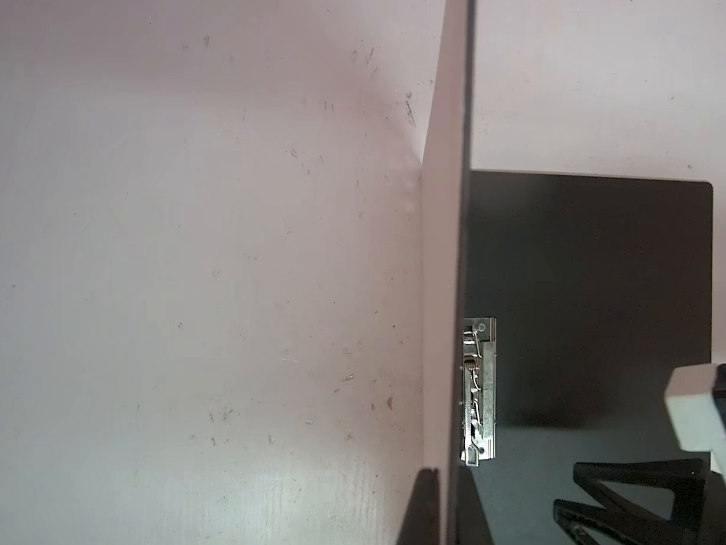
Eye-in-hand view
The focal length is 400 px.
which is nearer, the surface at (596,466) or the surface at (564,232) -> surface at (596,466)
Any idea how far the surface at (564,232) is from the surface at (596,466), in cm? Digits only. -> 16.1
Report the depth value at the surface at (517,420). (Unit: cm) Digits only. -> 29.3
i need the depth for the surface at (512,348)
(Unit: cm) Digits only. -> 29.2
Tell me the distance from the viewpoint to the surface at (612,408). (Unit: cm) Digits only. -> 29.6
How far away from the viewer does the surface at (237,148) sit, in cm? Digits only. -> 28.5
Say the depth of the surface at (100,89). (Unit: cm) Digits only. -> 28.2
